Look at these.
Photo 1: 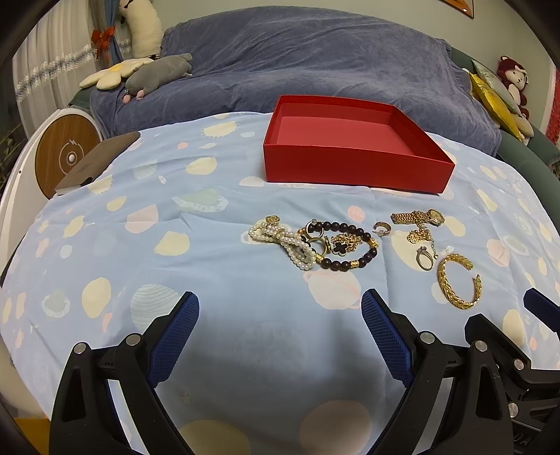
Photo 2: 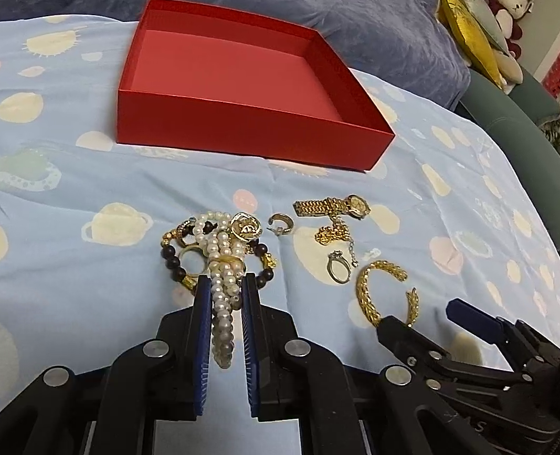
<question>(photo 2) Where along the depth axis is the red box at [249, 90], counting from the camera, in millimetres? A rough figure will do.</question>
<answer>Roughly 332 millimeters.</answer>
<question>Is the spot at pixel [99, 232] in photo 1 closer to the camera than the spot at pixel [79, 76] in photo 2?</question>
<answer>Yes.</answer>
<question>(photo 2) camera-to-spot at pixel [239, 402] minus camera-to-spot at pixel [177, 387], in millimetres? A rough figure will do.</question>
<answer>Roughly 91 millimeters.</answer>
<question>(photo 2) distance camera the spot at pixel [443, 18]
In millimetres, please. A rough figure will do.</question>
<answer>Roughly 1193 millimeters.</answer>
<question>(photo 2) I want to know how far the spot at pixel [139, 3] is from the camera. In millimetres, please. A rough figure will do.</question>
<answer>Roughly 616 millimeters.</answer>
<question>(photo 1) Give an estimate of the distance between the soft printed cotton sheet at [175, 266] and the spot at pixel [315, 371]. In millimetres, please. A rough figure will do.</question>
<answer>Roughly 136 millimeters.</answer>
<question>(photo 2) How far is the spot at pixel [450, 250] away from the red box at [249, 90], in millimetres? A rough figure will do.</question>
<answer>Roughly 276 millimeters.</answer>
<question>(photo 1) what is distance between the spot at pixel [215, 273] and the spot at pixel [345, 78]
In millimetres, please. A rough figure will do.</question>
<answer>Roughly 984 millimeters.</answer>
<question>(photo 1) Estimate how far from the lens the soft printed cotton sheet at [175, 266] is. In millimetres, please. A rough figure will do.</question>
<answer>Roughly 166 millimeters.</answer>
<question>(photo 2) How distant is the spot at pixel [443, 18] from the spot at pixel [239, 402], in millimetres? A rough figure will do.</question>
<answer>Roughly 1721 millimeters.</answer>
